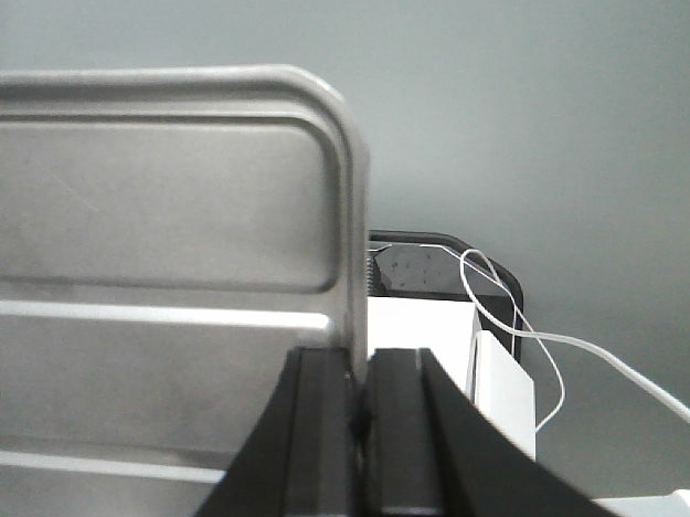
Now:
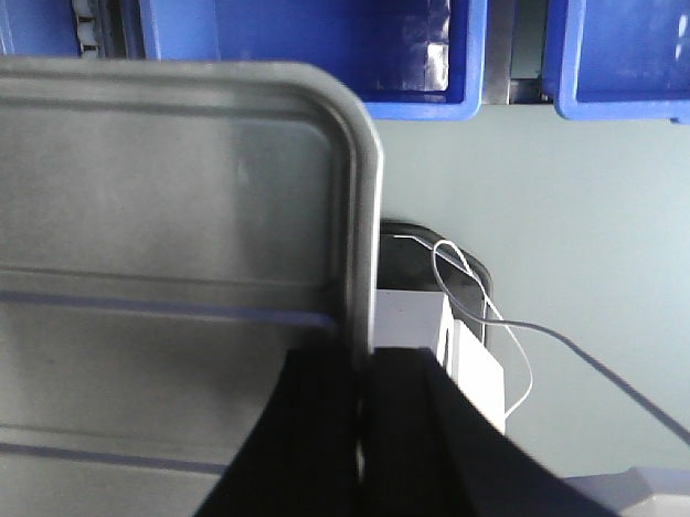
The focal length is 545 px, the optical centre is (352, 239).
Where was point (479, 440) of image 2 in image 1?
on the gripper
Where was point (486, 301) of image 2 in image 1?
[516, 311]
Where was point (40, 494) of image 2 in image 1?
out of view
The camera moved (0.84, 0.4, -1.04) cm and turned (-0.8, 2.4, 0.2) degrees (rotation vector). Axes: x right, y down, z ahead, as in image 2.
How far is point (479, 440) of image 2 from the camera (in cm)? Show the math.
Same point in image 1: it moves with the camera, so can't triangulate
Depth by eye: about 8.5 cm
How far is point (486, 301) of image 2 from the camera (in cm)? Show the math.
Same point in image 1: (516, 311)
Lens distortion: small
Without the rotation = (516, 311) rotated by (0.8, -2.4, -0.2) degrees = (491, 302)
Shift in x = 491 - 486 = 5 px, too small to triangulate
Depth by eye: about 122.3 cm
